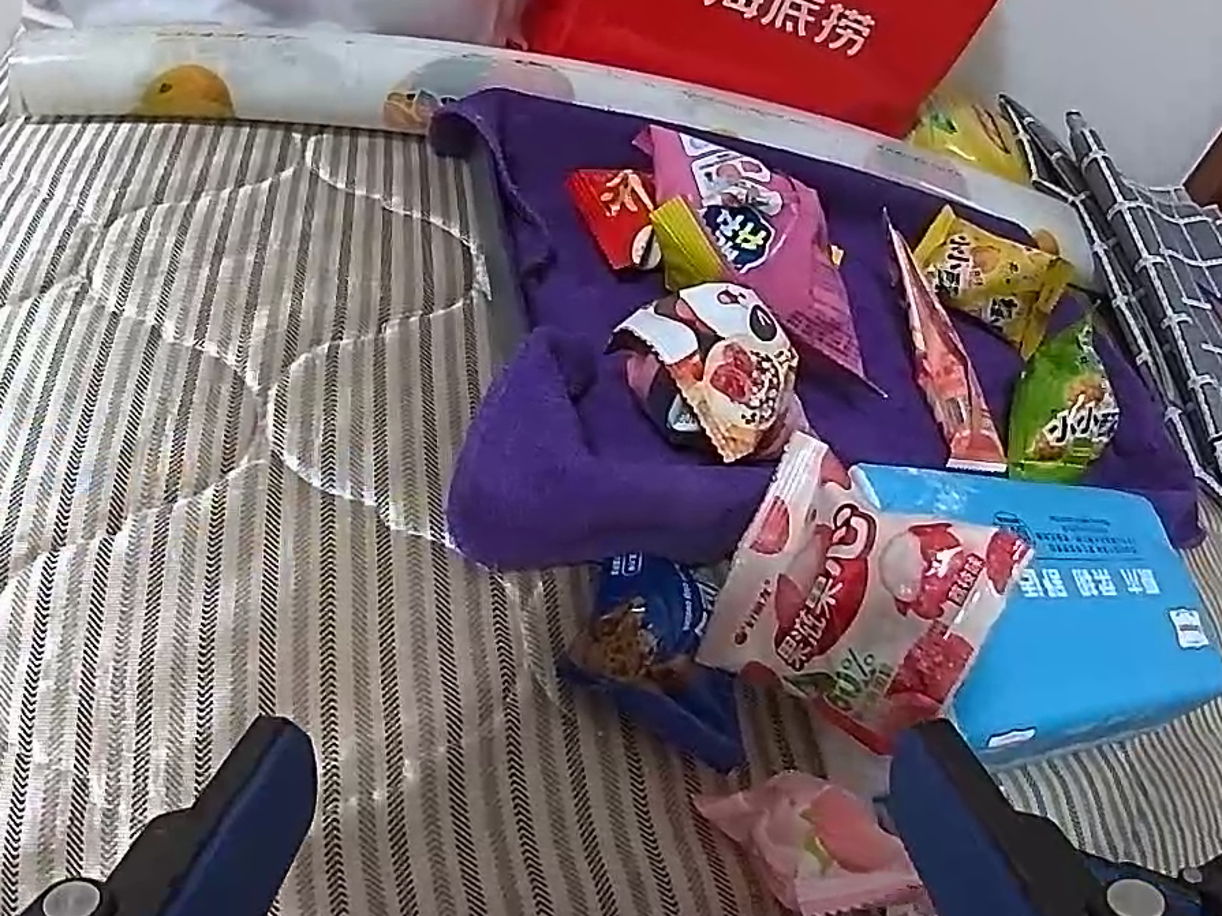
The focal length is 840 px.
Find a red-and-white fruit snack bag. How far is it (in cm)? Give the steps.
Pixel: (866, 612)
Edge pixels: (811, 702), (901, 514)
Size in the image = √((901 − 811)² + (702 − 514)²) = 208 px
Physical size ≈ 5.2 cm
Depth = focal length × physical size / size in the image = 840 × 5.2 / 208 = 21.0 cm
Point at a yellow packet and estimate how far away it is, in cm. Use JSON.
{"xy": [979, 272], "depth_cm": 38.0}
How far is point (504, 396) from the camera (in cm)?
22.3
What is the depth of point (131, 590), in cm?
19.5
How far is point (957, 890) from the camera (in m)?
0.09
